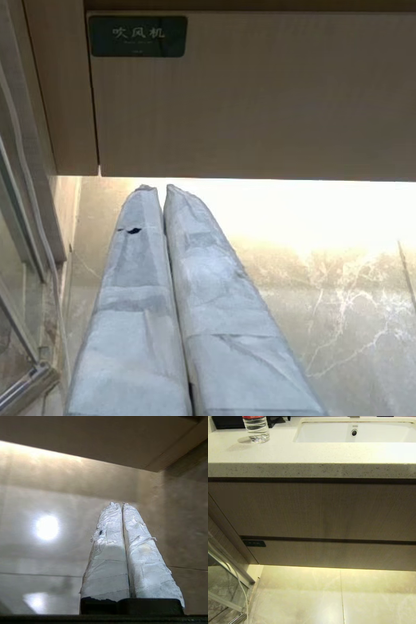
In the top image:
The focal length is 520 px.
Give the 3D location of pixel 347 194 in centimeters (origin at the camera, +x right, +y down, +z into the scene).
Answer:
(25.1, -2.3, 102.1)

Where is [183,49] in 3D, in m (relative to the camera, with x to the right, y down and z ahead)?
(-0.027, -0.160, 0.536)

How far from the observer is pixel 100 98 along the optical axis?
0.577m

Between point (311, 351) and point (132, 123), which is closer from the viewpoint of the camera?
point (132, 123)

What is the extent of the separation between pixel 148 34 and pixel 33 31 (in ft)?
0.372

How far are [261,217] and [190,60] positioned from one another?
0.458 meters

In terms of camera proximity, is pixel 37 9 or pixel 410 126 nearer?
pixel 37 9

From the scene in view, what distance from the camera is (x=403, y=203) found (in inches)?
40.25

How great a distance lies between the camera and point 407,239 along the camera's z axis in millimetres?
975

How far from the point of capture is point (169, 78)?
57.0 centimetres

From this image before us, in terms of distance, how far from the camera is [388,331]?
0.860 metres

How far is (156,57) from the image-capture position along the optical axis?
54.3 centimetres

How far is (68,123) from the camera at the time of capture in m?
0.600

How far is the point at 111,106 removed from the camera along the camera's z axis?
590 mm

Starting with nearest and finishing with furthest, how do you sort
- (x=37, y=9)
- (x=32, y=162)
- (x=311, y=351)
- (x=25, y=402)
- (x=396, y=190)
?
(x=37, y=9)
(x=32, y=162)
(x=25, y=402)
(x=311, y=351)
(x=396, y=190)

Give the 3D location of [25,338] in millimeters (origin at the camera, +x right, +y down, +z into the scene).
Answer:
(-220, 158, 599)

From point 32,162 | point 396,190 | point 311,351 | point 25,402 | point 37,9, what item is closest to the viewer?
point 37,9

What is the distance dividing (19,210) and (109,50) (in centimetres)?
20.8

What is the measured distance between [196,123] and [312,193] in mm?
433

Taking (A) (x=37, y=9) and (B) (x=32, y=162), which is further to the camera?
(B) (x=32, y=162)

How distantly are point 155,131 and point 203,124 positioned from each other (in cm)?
5.8

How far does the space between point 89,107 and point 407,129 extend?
385 mm

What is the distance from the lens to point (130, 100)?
0.586 m
